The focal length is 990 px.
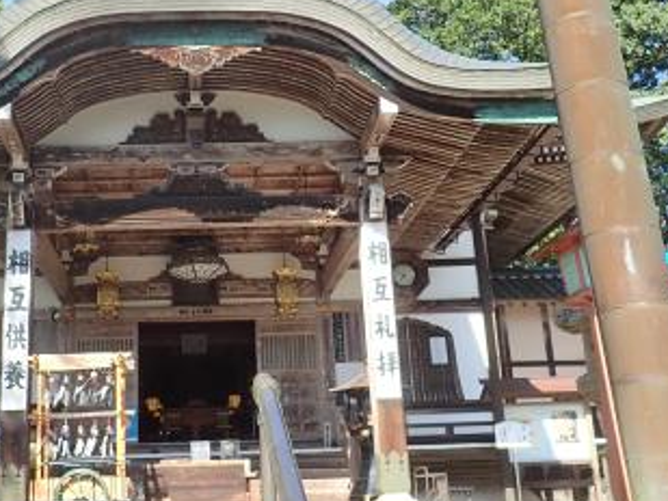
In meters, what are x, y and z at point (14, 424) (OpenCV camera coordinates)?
(-3.67, 1.99, 11.35)

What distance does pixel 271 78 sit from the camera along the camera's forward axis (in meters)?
12.7

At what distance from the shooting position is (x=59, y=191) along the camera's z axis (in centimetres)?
1350

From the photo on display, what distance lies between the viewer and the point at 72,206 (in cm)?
1286

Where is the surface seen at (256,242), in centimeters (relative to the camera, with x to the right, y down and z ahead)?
(-124, -13, 1576)

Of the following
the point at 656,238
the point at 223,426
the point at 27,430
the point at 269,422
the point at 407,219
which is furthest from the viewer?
the point at 223,426

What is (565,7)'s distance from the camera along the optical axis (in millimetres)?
6487

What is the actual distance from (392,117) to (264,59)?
6.02 feet

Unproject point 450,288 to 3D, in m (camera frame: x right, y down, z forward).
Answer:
(1.88, 0.59, 16.60)

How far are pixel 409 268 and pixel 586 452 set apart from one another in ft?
12.4

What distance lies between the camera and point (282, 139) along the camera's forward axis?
13.0 m

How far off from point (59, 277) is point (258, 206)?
157 inches

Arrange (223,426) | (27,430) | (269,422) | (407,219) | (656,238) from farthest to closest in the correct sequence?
(223,426), (407,219), (27,430), (656,238), (269,422)

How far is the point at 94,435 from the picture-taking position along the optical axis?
13.2 metres

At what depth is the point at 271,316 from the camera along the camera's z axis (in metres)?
16.1

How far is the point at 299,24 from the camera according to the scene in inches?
443

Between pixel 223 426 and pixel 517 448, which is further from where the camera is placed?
pixel 223 426

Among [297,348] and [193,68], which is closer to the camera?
[193,68]

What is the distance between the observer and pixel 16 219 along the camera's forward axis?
12.1 meters

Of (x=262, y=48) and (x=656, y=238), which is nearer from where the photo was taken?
(x=656, y=238)

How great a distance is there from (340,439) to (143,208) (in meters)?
4.70

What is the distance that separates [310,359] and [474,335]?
2669 millimetres

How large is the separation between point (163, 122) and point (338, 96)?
2.37m
